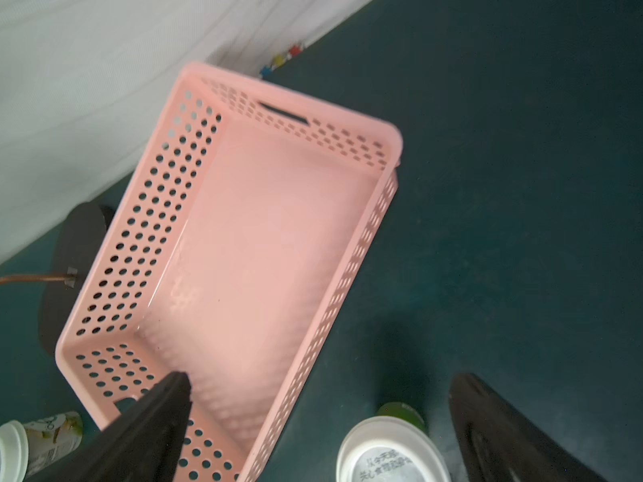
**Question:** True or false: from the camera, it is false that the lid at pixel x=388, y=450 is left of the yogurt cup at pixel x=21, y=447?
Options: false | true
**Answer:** true

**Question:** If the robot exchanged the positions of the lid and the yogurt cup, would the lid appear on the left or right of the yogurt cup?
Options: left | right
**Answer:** left

